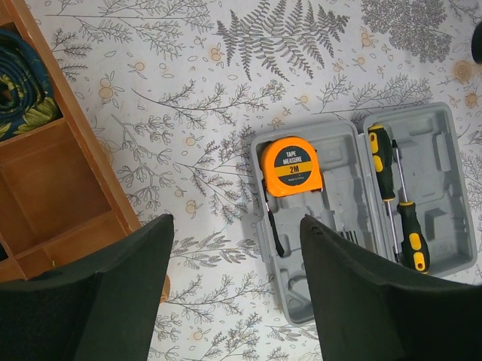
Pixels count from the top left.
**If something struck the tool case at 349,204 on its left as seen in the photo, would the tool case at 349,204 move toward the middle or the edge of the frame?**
the edge

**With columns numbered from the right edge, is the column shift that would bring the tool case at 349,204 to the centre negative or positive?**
positive

